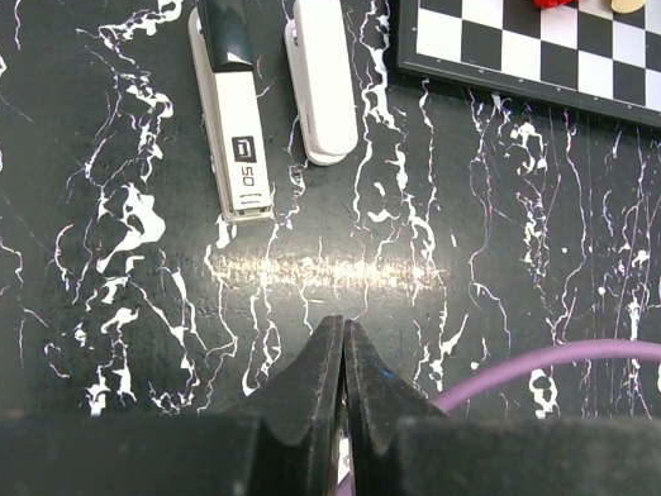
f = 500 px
Input: depth check: the surface at (x=312, y=42) beyond the surface at (x=616, y=99)?
Output: No
Input: I need to know which of the surface at (x=632, y=70) and the surface at (x=239, y=256) is farther from the camera. Reply in plain English.
Output: The surface at (x=632, y=70), it's more distant.
Input: Tell me the distance between the camera and the surface at (x=486, y=184). Use mm. Reply in plain English.
Output: About 391 millimeters from the camera.
Input: At what distance from the camera does the surface at (x=71, y=337) appear? Use mm. Reply in plain English.
Output: Depth: 301 millimeters.
Input: Tell me if the surface at (x=490, y=301) is nearer to the camera than 200 millimeters.
Output: No
